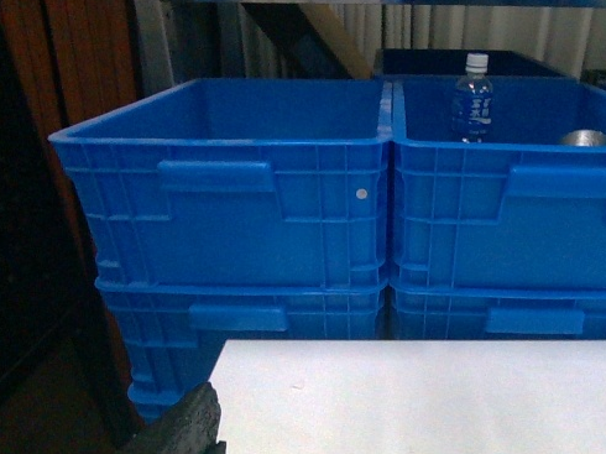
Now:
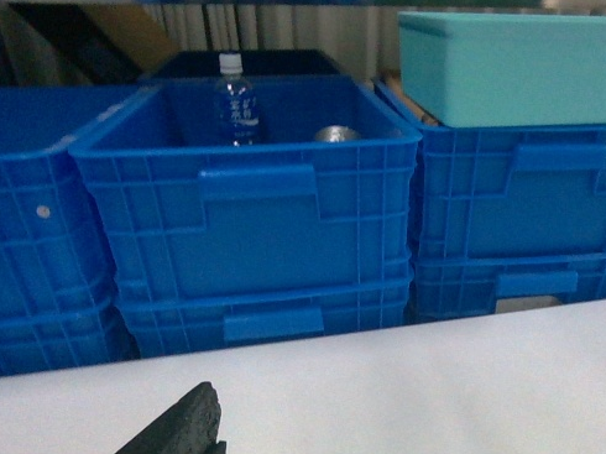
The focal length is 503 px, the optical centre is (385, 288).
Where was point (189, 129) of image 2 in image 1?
[417, 124]
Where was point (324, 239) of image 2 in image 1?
[605, 243]
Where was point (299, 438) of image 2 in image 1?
[592, 439]
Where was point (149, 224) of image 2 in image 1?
[446, 213]
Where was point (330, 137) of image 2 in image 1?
[580, 141]
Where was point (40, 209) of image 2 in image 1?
[359, 191]
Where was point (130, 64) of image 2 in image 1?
[334, 60]
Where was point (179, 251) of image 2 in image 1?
[466, 242]
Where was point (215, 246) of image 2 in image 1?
[500, 240]
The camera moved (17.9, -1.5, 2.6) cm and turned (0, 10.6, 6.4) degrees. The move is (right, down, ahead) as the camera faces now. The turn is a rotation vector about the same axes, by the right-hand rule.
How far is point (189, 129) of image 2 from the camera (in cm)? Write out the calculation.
Match in image 1: (417, 124)
Lens distortion: small
With the camera's turn undone = (417, 124) rotated by (0, -10.6, -6.4) degrees = (305, 125)
Parallax in x = 305 - 189 = 116 px
Pixels from centre = 305 - 385 = -80 px
Depth = (focal length · move right - pixels from centre · move ahead) / parallax = (503 · 17.9 - (-80) · 2.6) / 116 = (9003.7 - (-208)) / 116 = 9211.7 / 116 = 79.4 cm
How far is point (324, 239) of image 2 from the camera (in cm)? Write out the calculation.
Match in image 1: (605, 243)
Lens distortion: small
With the camera's turn undone = (605, 243) rotated by (0, -10.6, -6.4) degrees = (496, 228)
Parallax in x = 496 - 324 = 172 px
Pixels from centre = 496 - 385 = 111 px
Depth = (focal length · move right - pixels from centre · move ahead) / parallax = (503 · 17.9 - 111 · 2.6) / 172 = (9003.7 - 288.6) / 172 = 8715.1 / 172 = 50.7 cm
